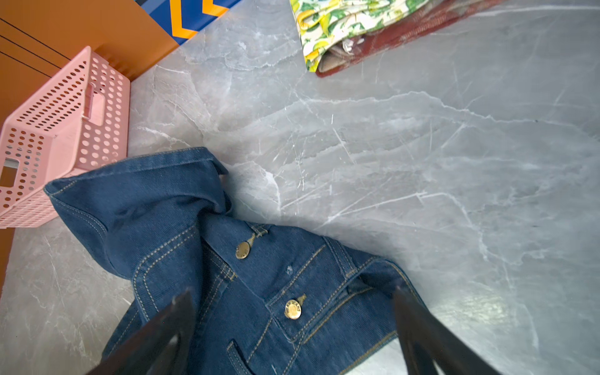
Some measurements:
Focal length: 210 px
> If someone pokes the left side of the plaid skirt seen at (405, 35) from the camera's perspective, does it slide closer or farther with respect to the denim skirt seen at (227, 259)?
Farther.
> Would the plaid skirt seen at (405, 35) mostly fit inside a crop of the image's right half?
Yes.
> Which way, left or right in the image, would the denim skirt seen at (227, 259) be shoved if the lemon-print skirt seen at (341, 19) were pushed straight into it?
Left.
